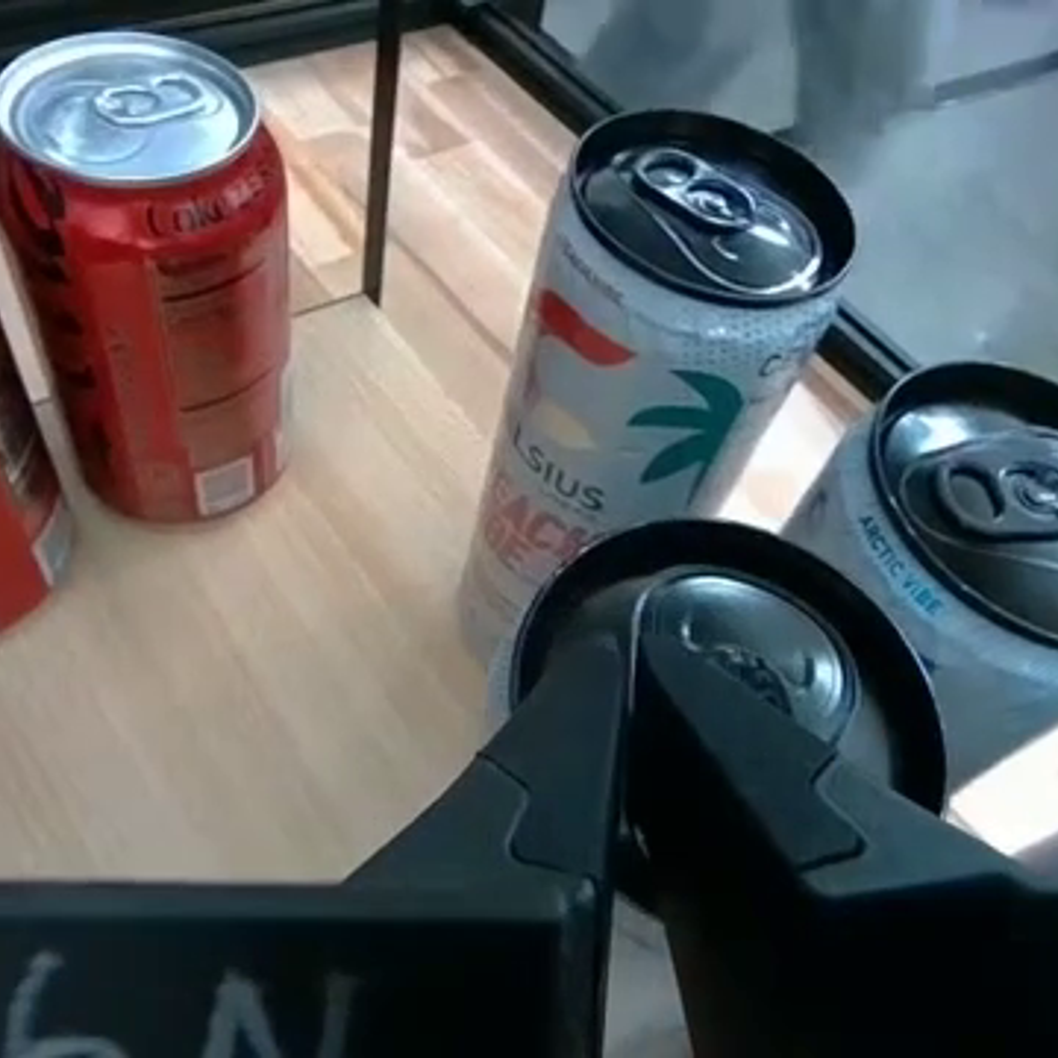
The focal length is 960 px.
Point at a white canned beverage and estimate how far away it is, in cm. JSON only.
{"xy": [697, 224], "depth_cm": 16.9}
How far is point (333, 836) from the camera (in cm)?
24.7
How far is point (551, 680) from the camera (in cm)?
9.1
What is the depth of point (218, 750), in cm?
25.3
